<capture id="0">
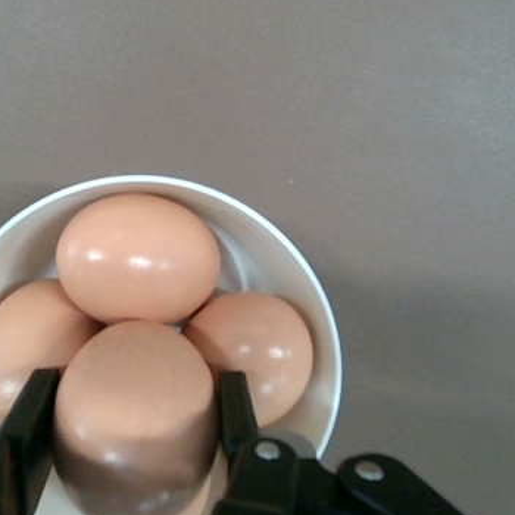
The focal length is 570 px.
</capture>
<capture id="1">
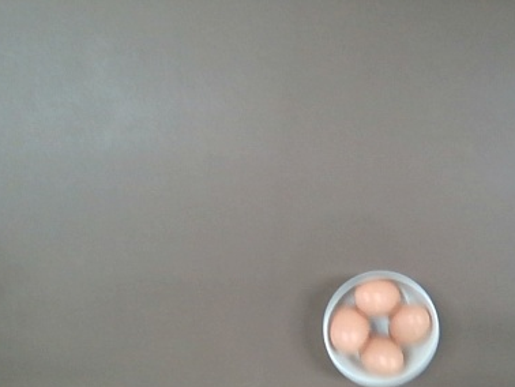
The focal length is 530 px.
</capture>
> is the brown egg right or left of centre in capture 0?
left
